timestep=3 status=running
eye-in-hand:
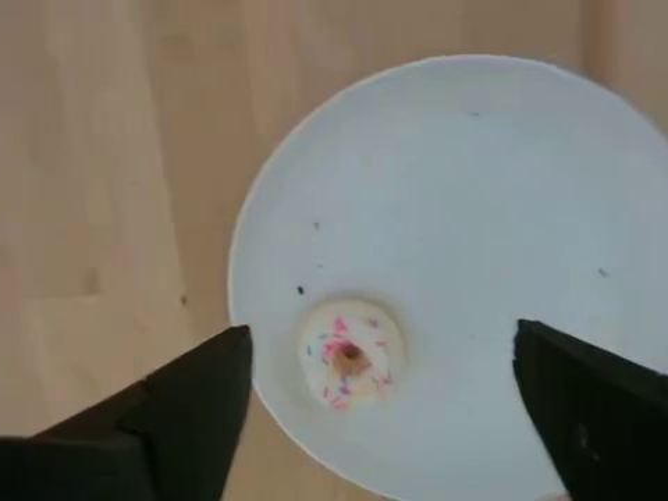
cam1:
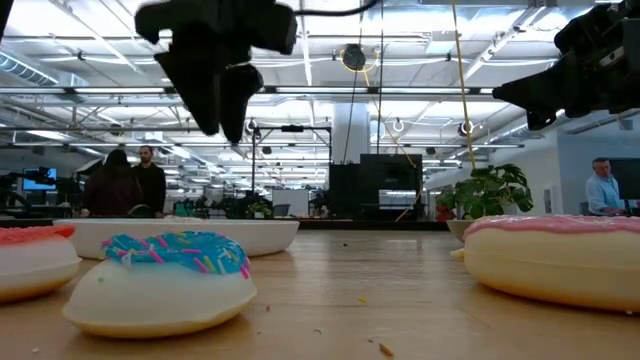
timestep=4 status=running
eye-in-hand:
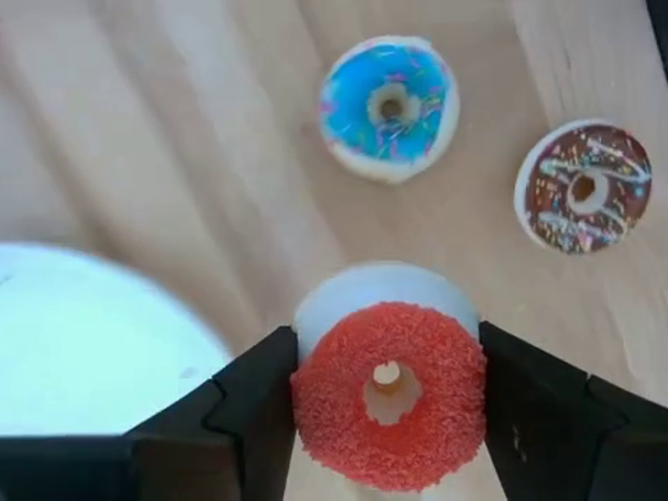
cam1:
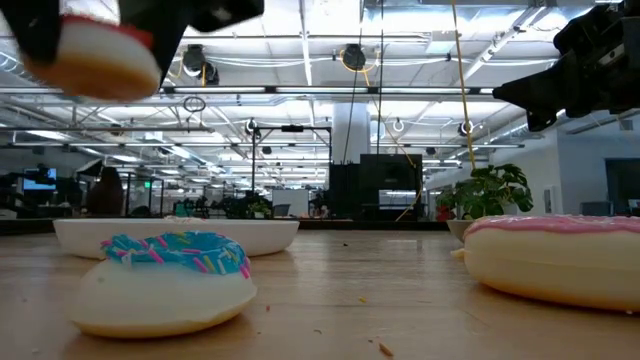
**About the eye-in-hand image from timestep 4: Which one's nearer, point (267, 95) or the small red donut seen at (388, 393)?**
small red donut seen at (388, 393)

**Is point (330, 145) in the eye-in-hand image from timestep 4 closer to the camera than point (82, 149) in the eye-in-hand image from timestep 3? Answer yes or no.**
Yes

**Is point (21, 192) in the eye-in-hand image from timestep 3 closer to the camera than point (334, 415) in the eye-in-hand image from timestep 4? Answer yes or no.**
No

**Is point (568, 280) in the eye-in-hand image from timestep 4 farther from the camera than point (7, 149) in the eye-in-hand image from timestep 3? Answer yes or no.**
No

